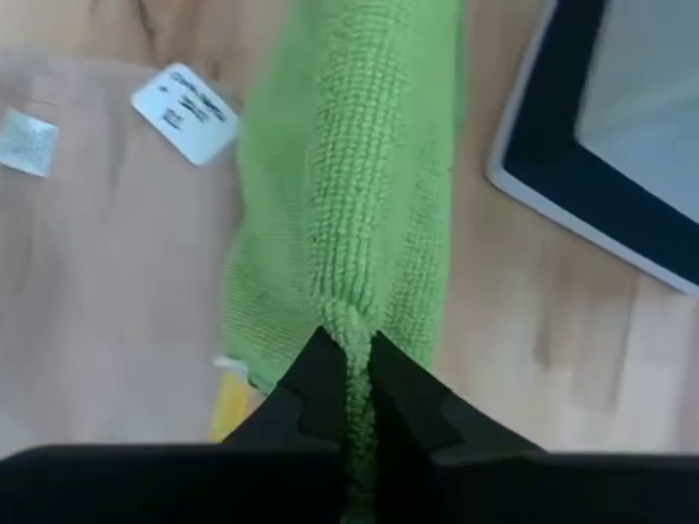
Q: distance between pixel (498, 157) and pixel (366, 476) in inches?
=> 10.7
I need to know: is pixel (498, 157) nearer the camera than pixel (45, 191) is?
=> No
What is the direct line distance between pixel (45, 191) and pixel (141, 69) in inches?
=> 3.2
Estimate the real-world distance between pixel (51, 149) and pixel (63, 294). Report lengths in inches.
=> 2.7
